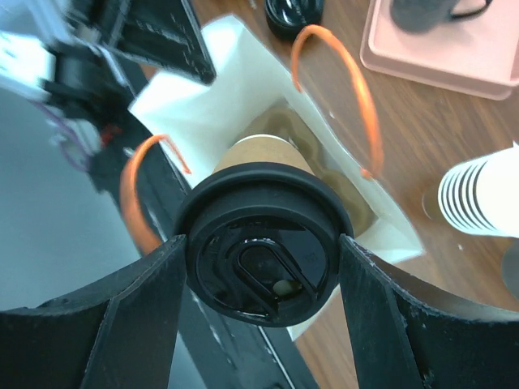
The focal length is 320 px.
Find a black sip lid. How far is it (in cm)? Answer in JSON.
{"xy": [262, 223], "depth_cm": 13.8}
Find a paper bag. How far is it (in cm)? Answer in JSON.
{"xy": [204, 117], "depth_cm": 30.4}
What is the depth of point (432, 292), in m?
0.078
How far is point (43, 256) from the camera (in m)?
0.520
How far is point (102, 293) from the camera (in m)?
0.077
